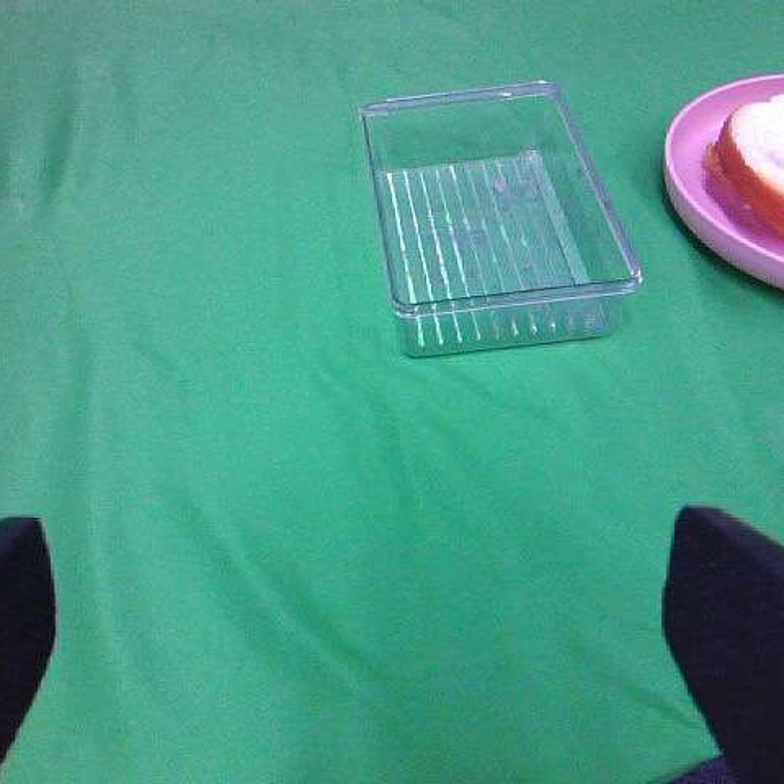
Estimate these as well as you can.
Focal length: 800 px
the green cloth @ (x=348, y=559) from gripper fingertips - 0.275 m
